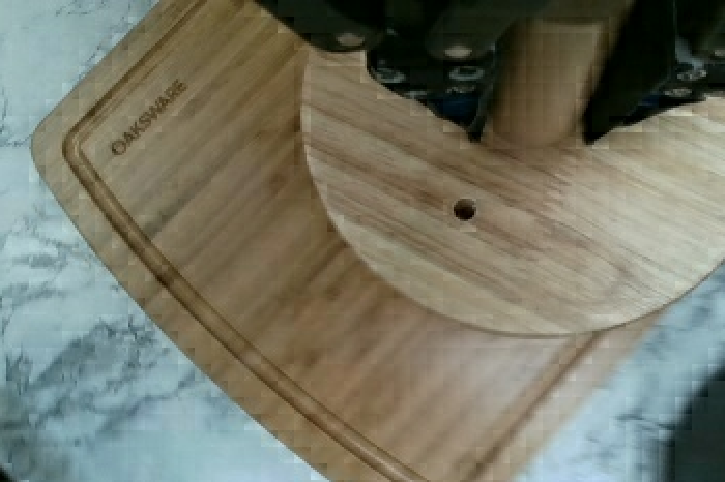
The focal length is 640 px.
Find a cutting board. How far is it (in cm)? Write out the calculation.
Pixel: (415, 402)
Endpoints: (84, 81), (546, 438)
Apparent size = √((546 - 84)² + (438 - 81)²) = 584 px
Actual size ≈ 29.1 cm
Distance = focal length × actual size / apparent size = 640 × 29.1 / 584 = 31.9 cm
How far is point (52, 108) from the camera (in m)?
0.347
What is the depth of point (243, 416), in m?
0.323
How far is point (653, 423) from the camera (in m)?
0.323
